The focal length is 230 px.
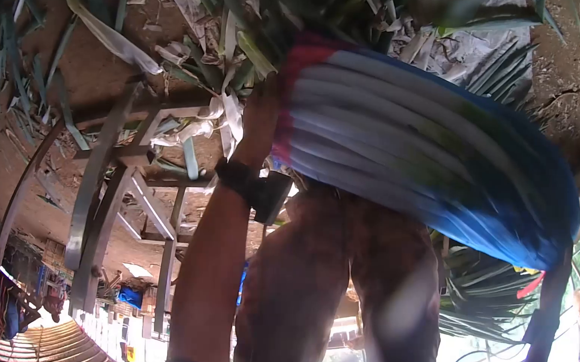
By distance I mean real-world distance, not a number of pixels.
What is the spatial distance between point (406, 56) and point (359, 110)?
0.216 meters

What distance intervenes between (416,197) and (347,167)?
124 millimetres

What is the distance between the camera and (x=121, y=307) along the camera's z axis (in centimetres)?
295.8

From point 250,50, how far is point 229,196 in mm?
268

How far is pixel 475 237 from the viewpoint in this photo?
0.290 meters

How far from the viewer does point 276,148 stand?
0.419m

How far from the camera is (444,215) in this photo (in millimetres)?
312

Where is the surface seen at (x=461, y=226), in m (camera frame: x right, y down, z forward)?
(0.284, 0.072, 0.299)

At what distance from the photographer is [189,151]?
57.4 centimetres

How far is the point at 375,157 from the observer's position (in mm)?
336

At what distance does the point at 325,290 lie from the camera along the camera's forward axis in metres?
0.338

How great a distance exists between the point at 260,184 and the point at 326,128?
5.33 inches

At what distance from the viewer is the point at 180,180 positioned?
647 mm

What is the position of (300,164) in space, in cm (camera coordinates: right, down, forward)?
(1.8, -3.0, 40.8)

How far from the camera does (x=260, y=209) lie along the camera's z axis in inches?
11.47

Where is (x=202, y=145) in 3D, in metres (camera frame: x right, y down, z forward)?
(-0.231, -0.094, 0.575)

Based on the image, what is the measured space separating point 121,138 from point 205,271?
470mm
